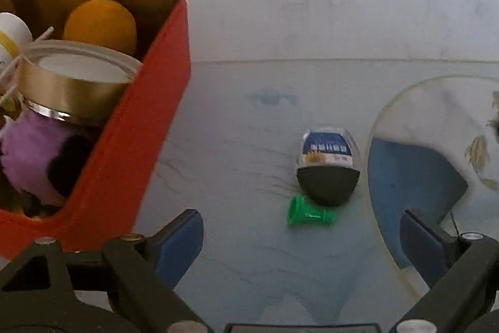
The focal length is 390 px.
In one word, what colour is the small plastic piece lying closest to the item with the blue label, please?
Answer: Green
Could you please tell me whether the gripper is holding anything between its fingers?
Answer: No, the gripper's fingers are open and empty.
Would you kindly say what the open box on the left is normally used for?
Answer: It is normally used for storing or carrying things.
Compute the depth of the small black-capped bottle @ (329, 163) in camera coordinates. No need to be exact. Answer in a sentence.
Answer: The depth is 22 cm.
